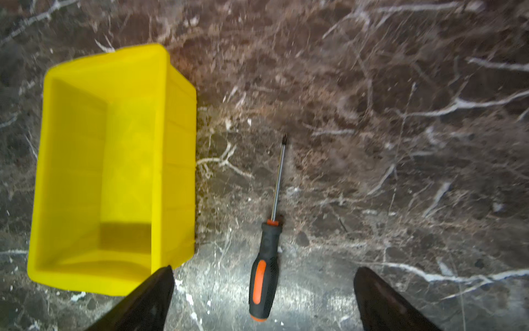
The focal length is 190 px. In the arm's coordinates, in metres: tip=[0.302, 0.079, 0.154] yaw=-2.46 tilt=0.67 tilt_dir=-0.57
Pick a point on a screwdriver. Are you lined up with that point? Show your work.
Screwdriver: at (265, 268)
Where the gripper would land, going straight down: (287, 233)
Offset right in the image ≈ -0.022 m
Offset up in the image ≈ -0.030 m
Image right, in the arm's axes = (cos(yaw), sin(yaw)) = (cos(-2.46), sin(-2.46)) = (-0.777, -0.630)
Image up, in the arm's axes = (-sin(yaw), cos(yaw)) = (0.630, -0.777)
Move = offset right × image right + offset up × image up = -0.022 × (-0.777, -0.630) + (-0.030) × (0.630, -0.777) = (-0.002, 0.037) m
New position = tip + move = (0.302, 0.079) + (-0.002, 0.037) = (0.300, 0.116) m
Distance to move = √((-0.002)² + 0.037²) = 0.037 m
Lined up (within 0.02 m)? 0.037 ≥ 0.02, so no
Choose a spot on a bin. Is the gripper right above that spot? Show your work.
Bin: at (113, 226)
Where the gripper would land, going straight down: (287, 233)
Offset right in the image ≈ -0.254 m
Offset up in the image ≈ 0.004 m
Image right, in the arm's axes = (cos(yaw), sin(yaw)) = (cos(-2.46), sin(-2.46)) = (-0.777, -0.630)
Image up, in the arm's axes = (-sin(yaw), cos(yaw)) = (0.630, -0.777)
Move = offset right × image right + offset up × image up = -0.254 × (-0.777, -0.630) + 0.004 × (0.630, -0.777) = (0.200, 0.157) m
New position = tip + move = (0.302, 0.079) + (0.200, 0.157) = (0.502, 0.236) m
Distance to move = √(0.200² + 0.157²) = 0.254 m
Lined up (within 0.02 m)? 0.254 ≥ 0.02, so no
